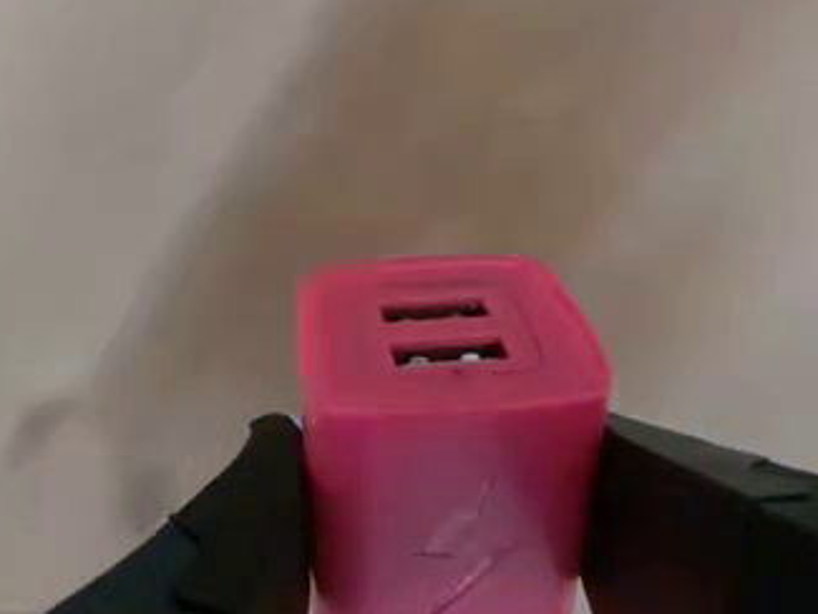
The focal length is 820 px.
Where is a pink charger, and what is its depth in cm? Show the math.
Position in the image: (451, 358)
Edge pixels: (307, 466), (596, 453)
Apparent span = √((596 - 307)² + (466 - 453)²) = 289 px
Physical span ≈ 3.0 cm
Distance = focal length × physical span / apparent span = 820 × 3.0 / 289 = 8.5 cm
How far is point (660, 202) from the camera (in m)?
0.128
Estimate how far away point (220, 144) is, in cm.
12.5
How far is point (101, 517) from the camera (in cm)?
13.5
